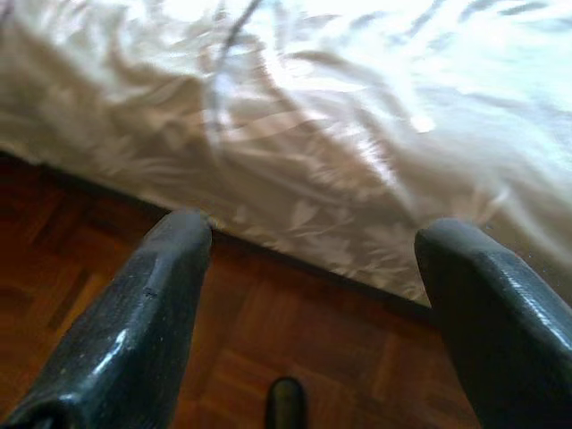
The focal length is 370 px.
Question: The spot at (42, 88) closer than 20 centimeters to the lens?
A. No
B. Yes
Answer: A. No

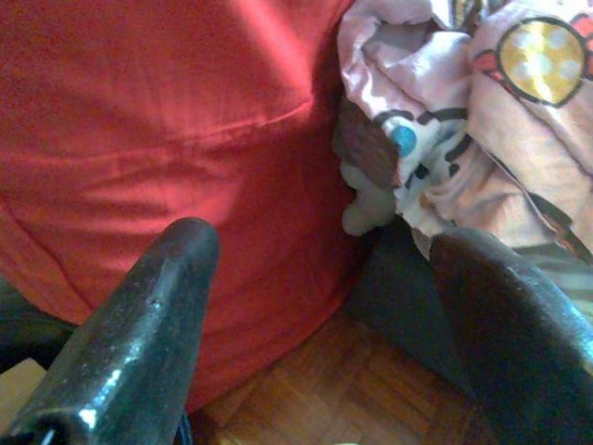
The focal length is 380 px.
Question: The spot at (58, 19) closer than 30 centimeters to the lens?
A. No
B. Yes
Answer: B. Yes

